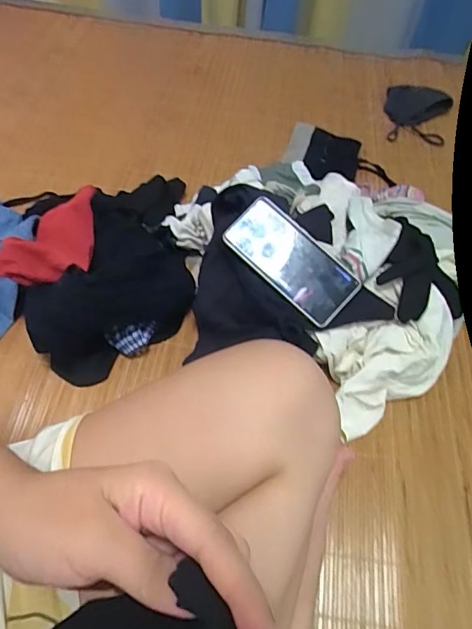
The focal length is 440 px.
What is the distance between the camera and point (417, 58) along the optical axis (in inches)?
38.07

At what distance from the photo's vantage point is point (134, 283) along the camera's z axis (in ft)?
1.655

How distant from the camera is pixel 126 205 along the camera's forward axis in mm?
618

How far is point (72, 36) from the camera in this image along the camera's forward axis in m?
0.927

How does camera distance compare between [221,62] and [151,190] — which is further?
[221,62]

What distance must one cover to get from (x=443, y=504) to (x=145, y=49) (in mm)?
985

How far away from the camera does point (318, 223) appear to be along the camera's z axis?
1.906 feet

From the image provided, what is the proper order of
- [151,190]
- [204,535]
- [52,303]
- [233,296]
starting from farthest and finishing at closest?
[151,190] → [233,296] → [52,303] → [204,535]

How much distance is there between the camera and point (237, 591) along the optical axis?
0.518 feet

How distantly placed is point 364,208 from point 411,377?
0.215 m

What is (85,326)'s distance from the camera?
497 mm

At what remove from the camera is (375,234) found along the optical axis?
0.540 meters

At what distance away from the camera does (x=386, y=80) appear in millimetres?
916

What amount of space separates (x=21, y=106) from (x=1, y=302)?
17.27 inches

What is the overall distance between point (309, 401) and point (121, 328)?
0.894 ft

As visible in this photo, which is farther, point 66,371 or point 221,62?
point 221,62

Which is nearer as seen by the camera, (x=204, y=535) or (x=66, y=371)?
(x=204, y=535)

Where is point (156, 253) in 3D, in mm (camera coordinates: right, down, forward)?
(-101, -77, 557)

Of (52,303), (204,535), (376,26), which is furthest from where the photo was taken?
(376,26)

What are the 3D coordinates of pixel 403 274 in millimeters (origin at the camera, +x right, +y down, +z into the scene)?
(196, -46, 512)

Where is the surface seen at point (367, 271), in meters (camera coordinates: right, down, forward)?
(0.159, -0.052, 0.531)

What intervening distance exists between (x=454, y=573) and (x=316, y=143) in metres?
0.657

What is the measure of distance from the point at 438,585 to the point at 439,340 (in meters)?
0.249
